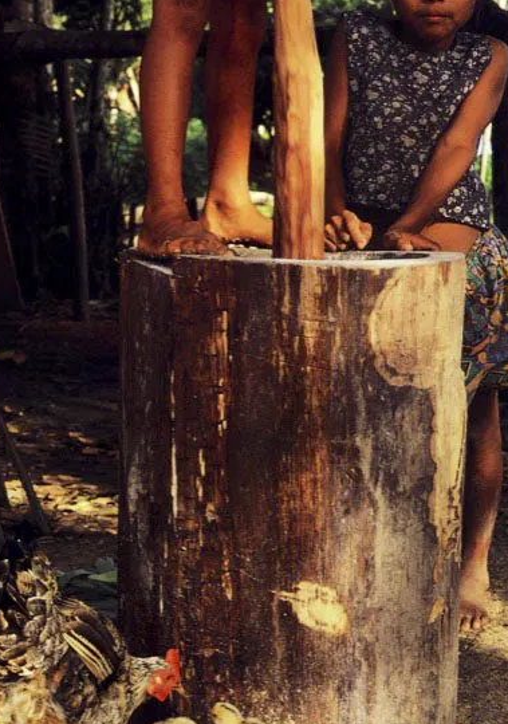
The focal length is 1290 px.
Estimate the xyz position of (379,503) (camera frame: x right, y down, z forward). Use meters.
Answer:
(0.26, 0.29, 2.69)

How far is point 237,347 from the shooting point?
265cm

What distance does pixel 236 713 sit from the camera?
2.69 m

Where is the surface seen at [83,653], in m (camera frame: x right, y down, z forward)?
(-0.35, 0.60, 2.68)

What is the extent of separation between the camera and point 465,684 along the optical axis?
3266 mm

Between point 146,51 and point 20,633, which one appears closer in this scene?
point 20,633

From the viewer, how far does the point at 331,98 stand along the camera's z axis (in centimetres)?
364

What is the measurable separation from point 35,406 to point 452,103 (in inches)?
140

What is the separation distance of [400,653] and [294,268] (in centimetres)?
85

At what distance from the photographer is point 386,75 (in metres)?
3.62

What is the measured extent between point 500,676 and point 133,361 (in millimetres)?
1263

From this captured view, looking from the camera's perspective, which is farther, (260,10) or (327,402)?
(260,10)

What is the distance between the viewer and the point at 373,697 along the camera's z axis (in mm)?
2770

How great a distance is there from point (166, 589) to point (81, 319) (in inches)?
208

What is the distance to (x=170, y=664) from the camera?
108 inches

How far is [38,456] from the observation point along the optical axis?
582 centimetres

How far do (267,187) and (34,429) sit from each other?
12.0m

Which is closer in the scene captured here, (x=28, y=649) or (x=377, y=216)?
(x=28, y=649)

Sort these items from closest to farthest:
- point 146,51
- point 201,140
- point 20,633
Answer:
point 20,633, point 146,51, point 201,140

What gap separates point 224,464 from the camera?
2.69 m

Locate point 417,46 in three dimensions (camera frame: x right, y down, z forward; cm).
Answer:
(47, -90, 365)

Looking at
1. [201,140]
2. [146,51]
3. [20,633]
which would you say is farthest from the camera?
[201,140]

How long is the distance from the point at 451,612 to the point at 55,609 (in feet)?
2.86
